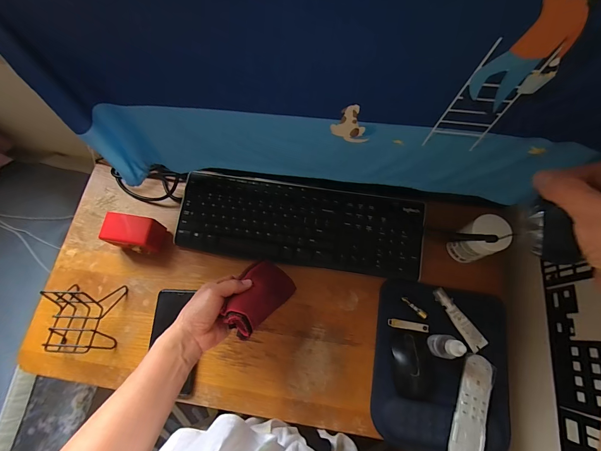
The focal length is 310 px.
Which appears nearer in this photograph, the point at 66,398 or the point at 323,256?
the point at 323,256

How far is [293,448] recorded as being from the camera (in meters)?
0.308

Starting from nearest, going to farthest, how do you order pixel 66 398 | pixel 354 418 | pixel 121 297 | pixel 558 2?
pixel 558 2
pixel 354 418
pixel 121 297
pixel 66 398

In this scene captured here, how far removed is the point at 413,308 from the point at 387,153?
0.866 feet

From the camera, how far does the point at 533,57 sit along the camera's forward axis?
242 mm

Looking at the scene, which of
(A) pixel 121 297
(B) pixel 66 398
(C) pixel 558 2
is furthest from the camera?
(B) pixel 66 398

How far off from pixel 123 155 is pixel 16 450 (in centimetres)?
80.4

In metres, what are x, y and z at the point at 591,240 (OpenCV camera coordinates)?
(0.218, 0.011, 0.233)

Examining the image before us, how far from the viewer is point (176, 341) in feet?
1.242

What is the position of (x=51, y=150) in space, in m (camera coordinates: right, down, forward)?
(-0.796, -0.240, 0.994)

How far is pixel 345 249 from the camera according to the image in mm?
539

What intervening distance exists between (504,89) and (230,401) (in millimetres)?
543

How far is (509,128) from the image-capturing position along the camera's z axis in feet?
1.044

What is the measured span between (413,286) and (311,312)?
0.176 m

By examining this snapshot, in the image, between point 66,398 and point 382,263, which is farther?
point 66,398

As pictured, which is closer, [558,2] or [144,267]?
[558,2]

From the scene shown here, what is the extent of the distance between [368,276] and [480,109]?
0.312 m

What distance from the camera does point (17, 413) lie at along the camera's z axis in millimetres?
729

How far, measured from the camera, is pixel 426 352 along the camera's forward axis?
493mm

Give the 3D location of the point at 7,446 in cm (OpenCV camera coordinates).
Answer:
(-67.7, 51.0, 71.9)

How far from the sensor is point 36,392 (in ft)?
2.507

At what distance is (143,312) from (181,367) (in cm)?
21.0

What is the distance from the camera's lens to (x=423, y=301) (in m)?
0.515
